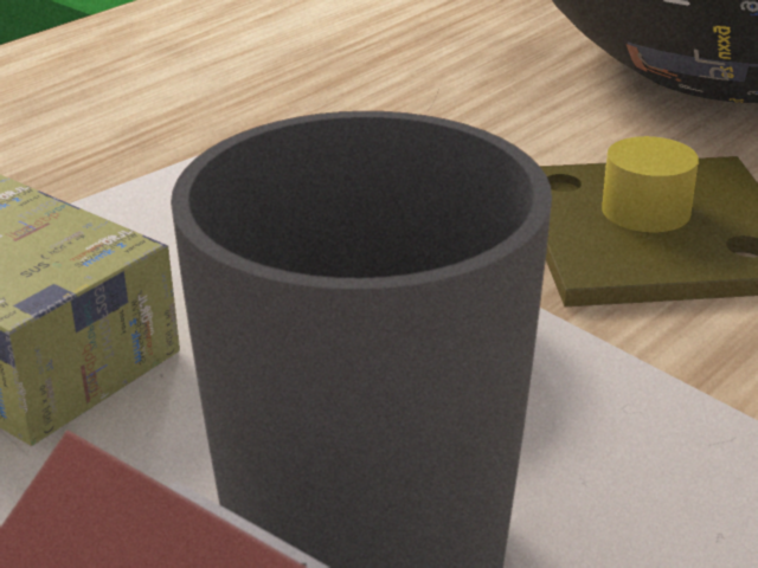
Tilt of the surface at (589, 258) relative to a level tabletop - 0 degrees
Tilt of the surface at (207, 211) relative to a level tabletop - 89 degrees
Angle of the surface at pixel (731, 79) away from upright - 48 degrees
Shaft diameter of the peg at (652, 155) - 1.5 inches
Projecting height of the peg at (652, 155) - 1.0 inches
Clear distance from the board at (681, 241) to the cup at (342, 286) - 4.4 inches
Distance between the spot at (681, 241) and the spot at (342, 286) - 10.8 inches
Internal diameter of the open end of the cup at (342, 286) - 3.3 inches
